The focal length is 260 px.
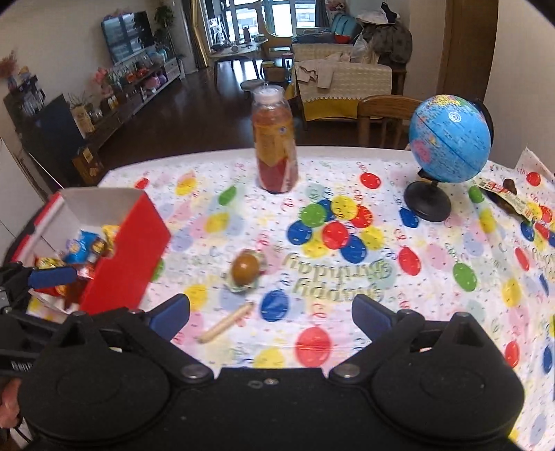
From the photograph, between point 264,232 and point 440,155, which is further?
point 264,232

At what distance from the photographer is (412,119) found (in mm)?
321

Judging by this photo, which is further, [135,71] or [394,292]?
[135,71]

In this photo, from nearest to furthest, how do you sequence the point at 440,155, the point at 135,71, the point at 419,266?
the point at 440,155, the point at 419,266, the point at 135,71

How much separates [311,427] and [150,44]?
15.406 ft

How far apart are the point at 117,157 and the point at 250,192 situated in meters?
2.387

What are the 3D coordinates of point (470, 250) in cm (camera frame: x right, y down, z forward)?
(33.3, 2.4, 34.0)

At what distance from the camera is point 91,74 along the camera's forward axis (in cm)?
203.3

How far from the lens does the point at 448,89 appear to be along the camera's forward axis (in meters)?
1.481

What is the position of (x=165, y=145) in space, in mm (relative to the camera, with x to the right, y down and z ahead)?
(-992, -836, 2156)

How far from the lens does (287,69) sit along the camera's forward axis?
2475 mm

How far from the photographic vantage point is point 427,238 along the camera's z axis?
1.208 feet

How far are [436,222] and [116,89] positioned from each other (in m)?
3.442

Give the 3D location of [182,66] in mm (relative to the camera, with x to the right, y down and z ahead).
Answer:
(-1545, -2938, 3586)

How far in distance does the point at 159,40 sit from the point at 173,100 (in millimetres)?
1512

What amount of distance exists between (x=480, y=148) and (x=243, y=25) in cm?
499.7

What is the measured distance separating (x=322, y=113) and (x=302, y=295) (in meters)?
1.813

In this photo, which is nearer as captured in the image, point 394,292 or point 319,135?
point 394,292

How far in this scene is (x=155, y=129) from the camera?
243.8 centimetres

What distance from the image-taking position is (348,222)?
40.9 centimetres

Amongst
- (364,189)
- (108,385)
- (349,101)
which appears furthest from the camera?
(349,101)

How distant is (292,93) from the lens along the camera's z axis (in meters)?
1.792

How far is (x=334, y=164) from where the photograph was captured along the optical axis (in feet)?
1.663
